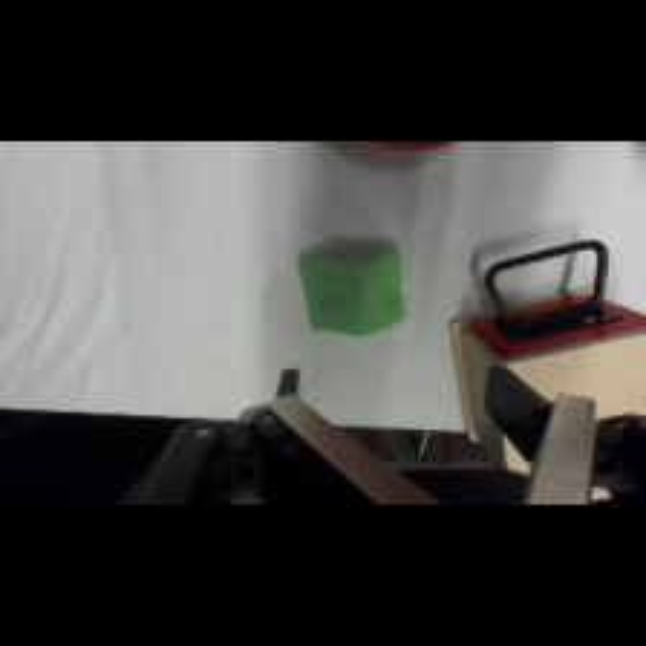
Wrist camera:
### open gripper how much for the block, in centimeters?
9.3 cm.

